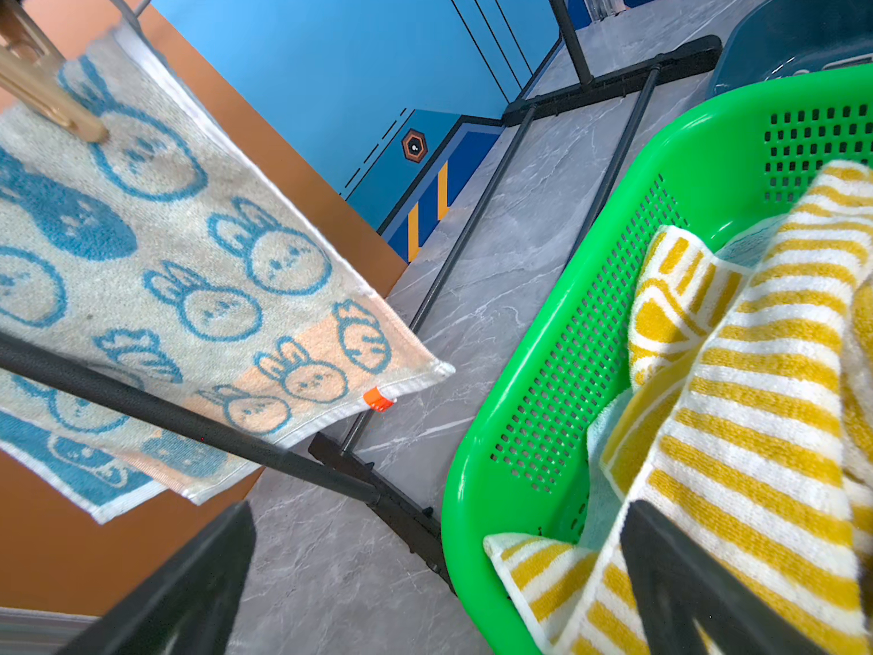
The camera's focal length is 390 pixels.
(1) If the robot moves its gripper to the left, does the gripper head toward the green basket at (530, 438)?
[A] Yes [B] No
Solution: [B]
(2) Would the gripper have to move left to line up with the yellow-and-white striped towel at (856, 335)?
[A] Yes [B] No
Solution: [B]
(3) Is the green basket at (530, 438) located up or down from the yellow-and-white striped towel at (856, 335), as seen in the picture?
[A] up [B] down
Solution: [B]
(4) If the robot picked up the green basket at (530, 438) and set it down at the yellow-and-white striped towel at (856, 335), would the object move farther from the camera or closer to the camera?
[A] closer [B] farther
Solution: [A]
